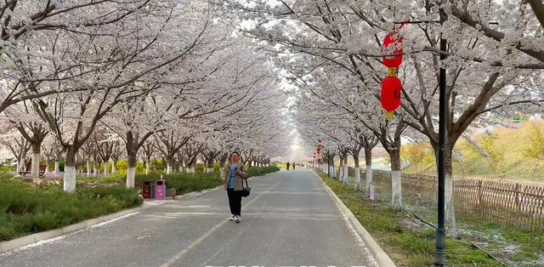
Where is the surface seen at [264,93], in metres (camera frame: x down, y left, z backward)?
(-2.71, 0.49, -28.36)

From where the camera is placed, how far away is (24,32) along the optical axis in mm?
8906

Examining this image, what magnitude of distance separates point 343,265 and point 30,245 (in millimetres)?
6106

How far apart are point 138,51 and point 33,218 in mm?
5161

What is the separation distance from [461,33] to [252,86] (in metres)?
17.1

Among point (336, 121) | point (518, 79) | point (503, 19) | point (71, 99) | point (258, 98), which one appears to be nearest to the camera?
point (503, 19)

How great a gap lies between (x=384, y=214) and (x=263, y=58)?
671 cm

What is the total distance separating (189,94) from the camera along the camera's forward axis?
18.0 metres

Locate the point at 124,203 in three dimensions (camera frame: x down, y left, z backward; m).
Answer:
(2.42, 5.08, -14.55)

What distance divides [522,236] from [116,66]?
12.5 m

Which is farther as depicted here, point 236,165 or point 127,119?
point 127,119

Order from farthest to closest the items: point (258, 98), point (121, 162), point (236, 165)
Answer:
point (121, 162) > point (258, 98) > point (236, 165)

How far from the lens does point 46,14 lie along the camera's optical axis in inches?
325

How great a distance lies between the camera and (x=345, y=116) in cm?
1805

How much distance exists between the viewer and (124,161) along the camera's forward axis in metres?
60.3

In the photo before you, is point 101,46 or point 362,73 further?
point 101,46

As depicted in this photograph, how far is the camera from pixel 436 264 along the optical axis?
627 centimetres

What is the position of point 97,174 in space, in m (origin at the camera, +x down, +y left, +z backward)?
(4.76, 20.19, -48.81)

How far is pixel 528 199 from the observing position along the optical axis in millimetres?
10656

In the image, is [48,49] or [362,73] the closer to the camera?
[362,73]

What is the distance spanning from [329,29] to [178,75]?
25.1 feet

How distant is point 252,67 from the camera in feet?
76.7

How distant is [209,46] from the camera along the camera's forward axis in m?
16.3
